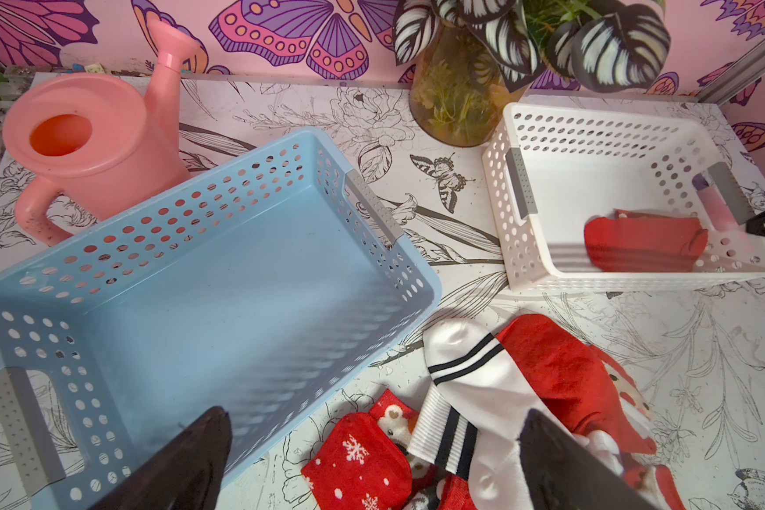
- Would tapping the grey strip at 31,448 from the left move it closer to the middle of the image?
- yes
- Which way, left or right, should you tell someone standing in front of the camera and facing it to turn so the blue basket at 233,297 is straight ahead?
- right
